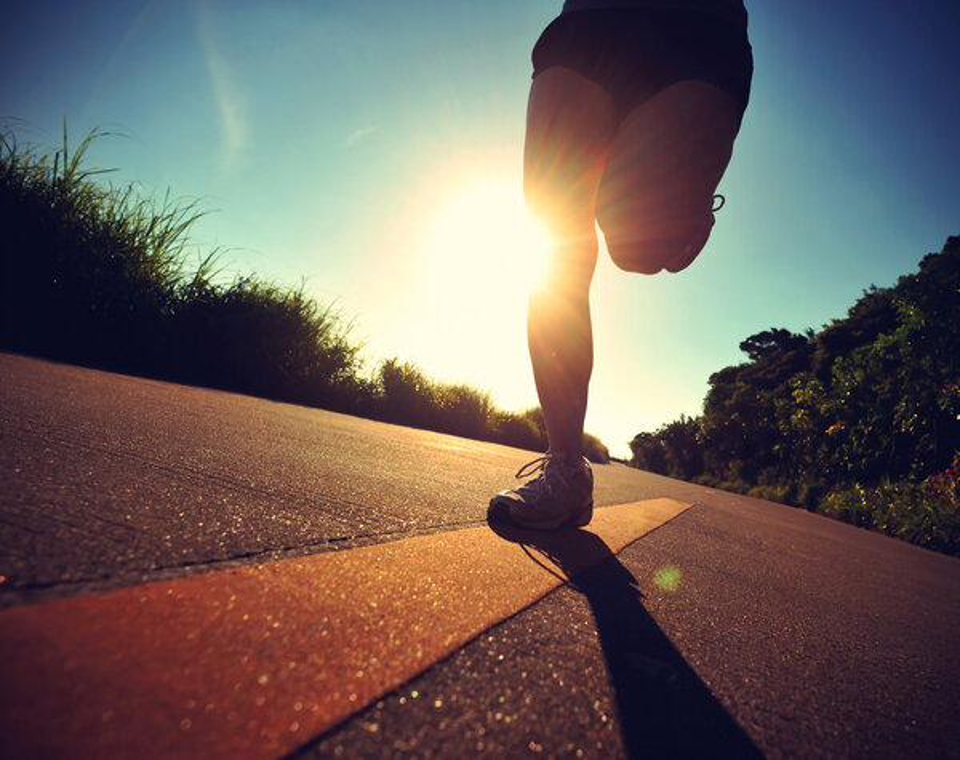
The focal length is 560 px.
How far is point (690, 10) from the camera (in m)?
0.994
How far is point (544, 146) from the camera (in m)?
1.000
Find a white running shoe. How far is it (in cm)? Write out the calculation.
Location: (548, 495)
Endpoints: (487, 516), (592, 480)
Size in pixels = sqrt((592 - 487)^2 + (516 - 480)^2) = 111 px
True size: about 17.9 cm
Distance from the camera = focal length * true size / size in pixels = 560 * 17.9 / 111 = 90.3 cm
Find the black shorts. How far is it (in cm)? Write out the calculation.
Location: (647, 52)
Endpoints: (535, 45), (752, 58)
Size in pixels = sqrt((752 - 535)^2 + (58 - 45)^2) = 217 px
True size: about 38.2 cm
Distance from the camera = focal length * true size / size in pixels = 560 * 38.2 / 217 = 98.6 cm
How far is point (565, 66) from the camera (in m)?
0.985
